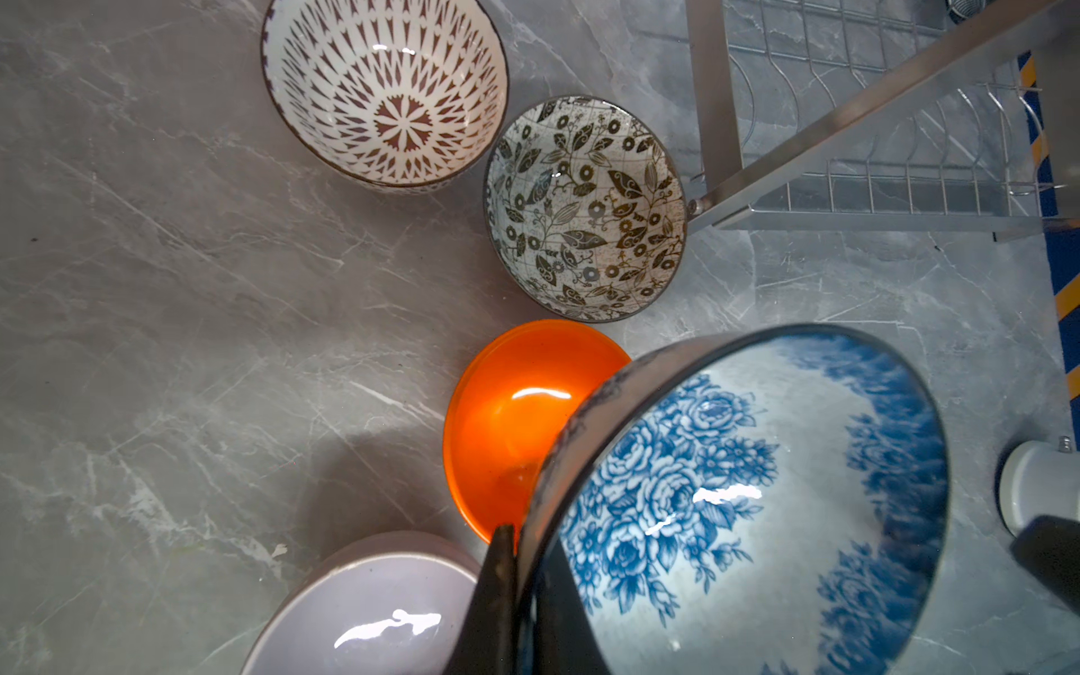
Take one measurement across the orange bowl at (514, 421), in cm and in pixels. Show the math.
True size ≈ 10.0 cm
Edge pixels: (455, 505), (575, 323)
Size in the image = √((575 − 455)² + (505 − 323)²) = 218 px
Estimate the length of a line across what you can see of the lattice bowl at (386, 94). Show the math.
True size ≈ 11.0 cm
Edge pixels: (270, 94), (507, 94)
Size in the image = 507 − 270 = 237 px
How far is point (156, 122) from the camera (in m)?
0.21
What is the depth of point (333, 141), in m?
0.20
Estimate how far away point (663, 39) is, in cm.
29.2
